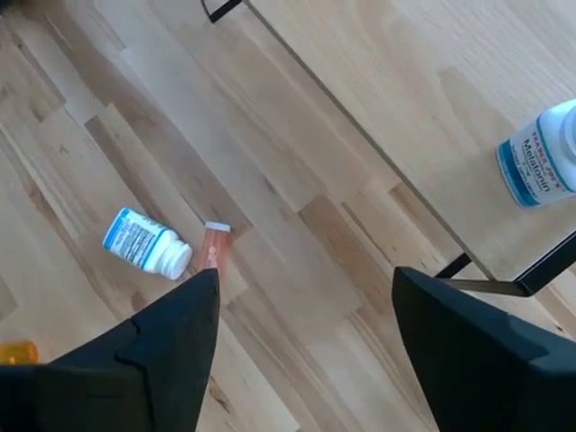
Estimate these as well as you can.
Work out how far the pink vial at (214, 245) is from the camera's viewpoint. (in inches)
Maybe 16.5 inches.

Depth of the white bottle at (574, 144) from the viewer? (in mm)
Its depth is about 197 millimetres.

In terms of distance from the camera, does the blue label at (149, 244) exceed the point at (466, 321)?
Yes

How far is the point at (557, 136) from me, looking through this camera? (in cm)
20.7 centimetres, roughly.

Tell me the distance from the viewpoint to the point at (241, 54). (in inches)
Roughly 18.3 inches from the viewpoint.

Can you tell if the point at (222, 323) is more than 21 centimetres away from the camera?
Yes

